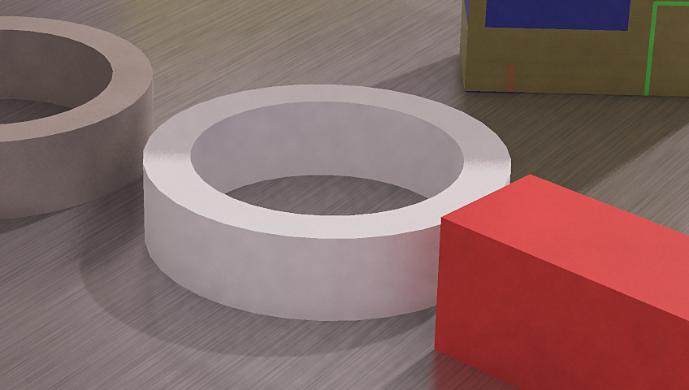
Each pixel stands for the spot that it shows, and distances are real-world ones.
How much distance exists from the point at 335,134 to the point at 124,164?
63 millimetres

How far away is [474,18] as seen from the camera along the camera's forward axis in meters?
0.64

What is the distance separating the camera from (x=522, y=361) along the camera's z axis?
48.0cm

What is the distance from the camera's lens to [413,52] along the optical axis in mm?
684

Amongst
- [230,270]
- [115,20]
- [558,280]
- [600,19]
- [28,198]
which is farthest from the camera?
[115,20]

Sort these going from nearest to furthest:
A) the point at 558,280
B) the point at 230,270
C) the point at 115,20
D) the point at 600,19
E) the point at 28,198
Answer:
the point at 558,280 < the point at 230,270 < the point at 28,198 < the point at 600,19 < the point at 115,20

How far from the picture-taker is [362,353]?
49.8 cm

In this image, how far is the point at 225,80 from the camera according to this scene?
656 mm

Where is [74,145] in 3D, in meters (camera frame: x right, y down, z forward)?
(-0.077, -0.014, 0.561)

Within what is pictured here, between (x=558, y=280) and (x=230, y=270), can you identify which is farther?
(x=230, y=270)

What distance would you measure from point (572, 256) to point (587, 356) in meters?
0.02

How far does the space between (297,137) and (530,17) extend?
10.1 centimetres

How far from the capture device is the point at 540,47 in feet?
2.12

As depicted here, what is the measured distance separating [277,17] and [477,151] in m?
0.18

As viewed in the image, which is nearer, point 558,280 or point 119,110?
point 558,280

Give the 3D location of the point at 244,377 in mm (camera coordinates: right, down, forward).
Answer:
(-25, 45, 486)

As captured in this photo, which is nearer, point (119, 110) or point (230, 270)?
point (230, 270)

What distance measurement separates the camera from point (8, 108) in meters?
0.63

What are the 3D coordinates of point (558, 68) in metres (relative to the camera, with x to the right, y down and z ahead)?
(0.070, -0.042, 0.648)

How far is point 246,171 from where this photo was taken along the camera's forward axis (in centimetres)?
58.2

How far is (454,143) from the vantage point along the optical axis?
55.9cm

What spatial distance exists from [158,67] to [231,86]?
3.0 cm

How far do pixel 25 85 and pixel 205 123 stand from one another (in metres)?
0.10
